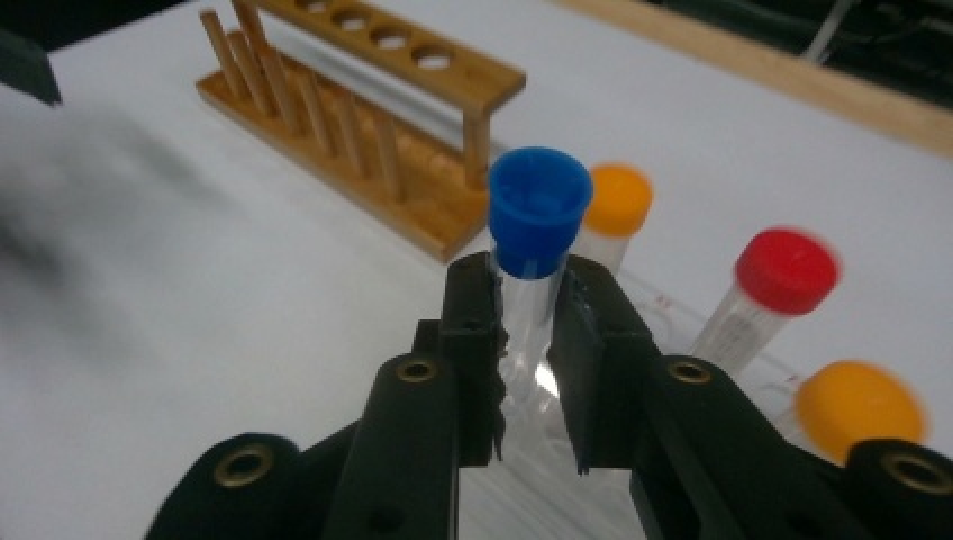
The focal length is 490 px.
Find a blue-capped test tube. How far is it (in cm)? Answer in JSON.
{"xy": [540, 185], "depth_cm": 6.8}
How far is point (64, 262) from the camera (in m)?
0.274
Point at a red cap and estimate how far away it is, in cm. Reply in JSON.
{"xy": [785, 268], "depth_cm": 11.5}
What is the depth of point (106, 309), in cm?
25.5
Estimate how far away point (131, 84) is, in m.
0.374
